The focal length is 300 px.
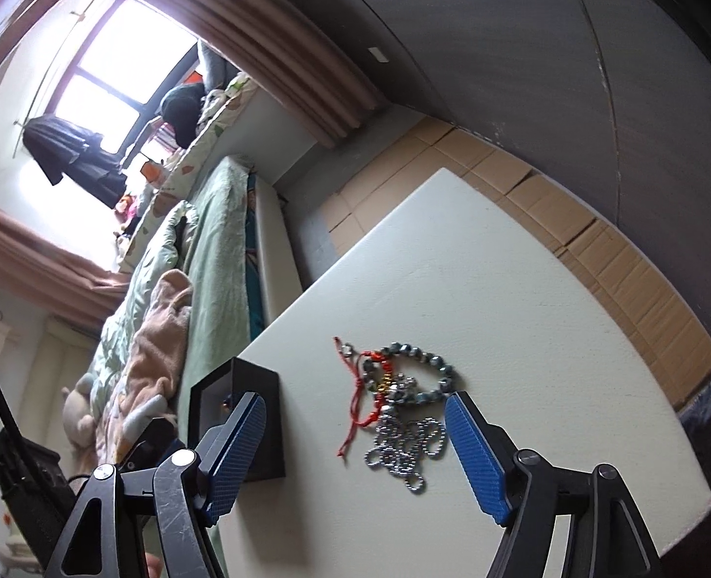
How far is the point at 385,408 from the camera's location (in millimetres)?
194

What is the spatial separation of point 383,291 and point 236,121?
1.56m

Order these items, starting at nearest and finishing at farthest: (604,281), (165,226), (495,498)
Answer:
(495,498) → (604,281) → (165,226)

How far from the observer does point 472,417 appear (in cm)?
8.6

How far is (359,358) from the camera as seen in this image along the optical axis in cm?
23.6

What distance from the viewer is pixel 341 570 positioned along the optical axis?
0.15 metres

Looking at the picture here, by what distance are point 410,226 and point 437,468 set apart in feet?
0.68

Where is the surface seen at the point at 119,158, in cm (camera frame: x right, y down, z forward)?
(-182.7, -108.8, 166.2)

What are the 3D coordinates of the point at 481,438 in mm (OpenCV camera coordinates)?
(38, 43, 76)

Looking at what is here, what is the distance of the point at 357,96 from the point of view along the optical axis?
4.447 feet

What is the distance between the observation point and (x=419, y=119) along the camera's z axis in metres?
1.21

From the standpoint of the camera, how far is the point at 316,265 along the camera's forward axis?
1165 millimetres

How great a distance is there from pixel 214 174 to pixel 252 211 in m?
0.42

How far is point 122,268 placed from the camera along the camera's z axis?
5.344 ft

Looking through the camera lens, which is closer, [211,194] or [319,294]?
[319,294]

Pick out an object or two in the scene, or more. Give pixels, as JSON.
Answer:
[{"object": "box", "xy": [271, 430]}]

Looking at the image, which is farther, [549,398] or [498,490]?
[549,398]

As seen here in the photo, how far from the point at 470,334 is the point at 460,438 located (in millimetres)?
114
